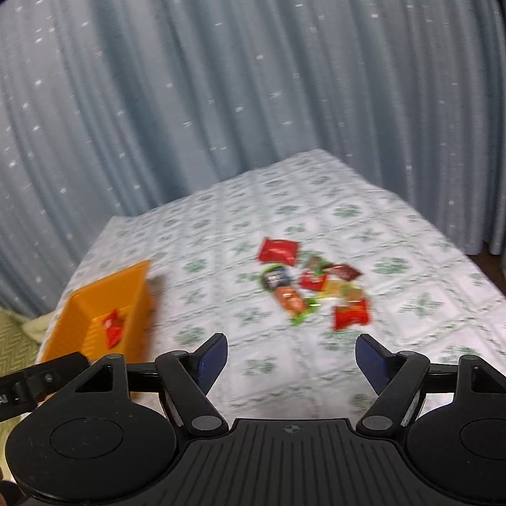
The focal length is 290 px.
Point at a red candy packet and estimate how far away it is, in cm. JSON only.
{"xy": [276, 250], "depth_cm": 46.7}
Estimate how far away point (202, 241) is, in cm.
60.7
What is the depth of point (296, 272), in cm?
44.9
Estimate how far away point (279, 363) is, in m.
0.33
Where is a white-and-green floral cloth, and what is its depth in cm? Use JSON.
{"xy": [436, 306], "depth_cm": 32.1}
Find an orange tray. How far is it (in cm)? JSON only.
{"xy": [124, 290], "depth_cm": 48.5}
